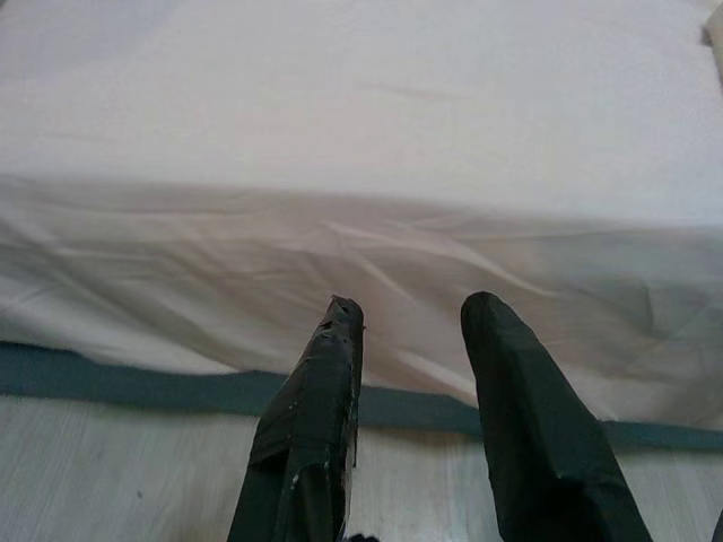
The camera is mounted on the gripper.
In the comparison between the surface at [328, 253] and the surface at [569, 69], the closer to the camera is the surface at [328, 253].
From the viewpoint of this photo, the surface at [192, 312] is 31.0 cm away.
The surface at [138, 459] lies at roughly 56.1 cm from the camera.
In this image, the depth of the surface at [70, 229] is roughly 26.7 cm.
The depth of the surface at [428, 50] is 32.5 cm.
The distance from the camera to the surface at [181, 226] is 26.4 cm.
The surface at [569, 69] lies at a distance from the surface at [181, 226] of about 28.0 cm.
